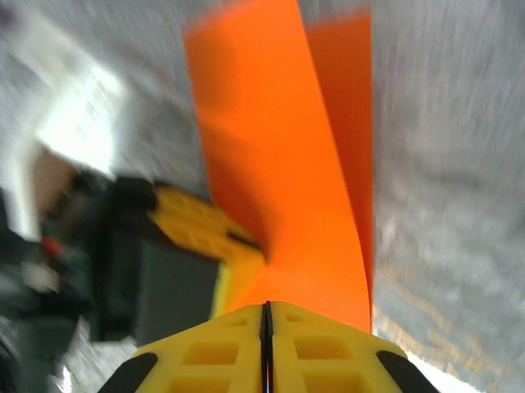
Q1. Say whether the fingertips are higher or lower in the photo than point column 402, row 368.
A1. higher

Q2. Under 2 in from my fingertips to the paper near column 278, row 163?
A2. no

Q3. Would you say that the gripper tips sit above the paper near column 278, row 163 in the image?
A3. no

